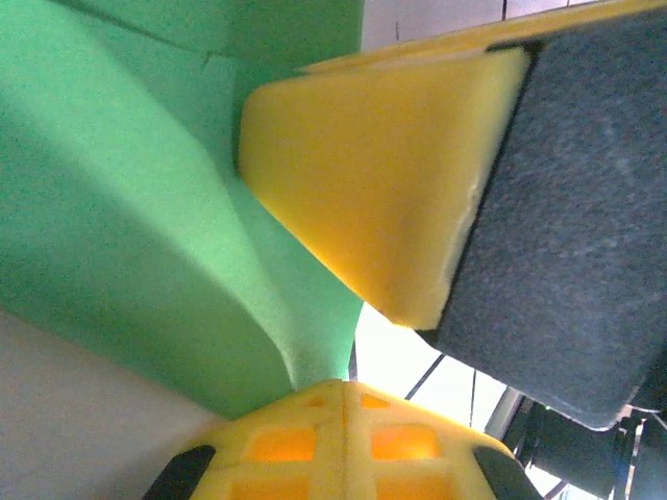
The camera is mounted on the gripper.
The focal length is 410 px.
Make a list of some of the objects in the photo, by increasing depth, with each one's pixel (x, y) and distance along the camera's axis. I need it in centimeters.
- green fabric: [130, 233], 5.5 cm
- green fabric: [294, 32], 7.1 cm
- black plastic part: [589, 460], 31.4 cm
- black plastic part: [628, 426], 31.8 cm
- black plastic part: [513, 438], 32.3 cm
- black plastic part: [524, 454], 33.4 cm

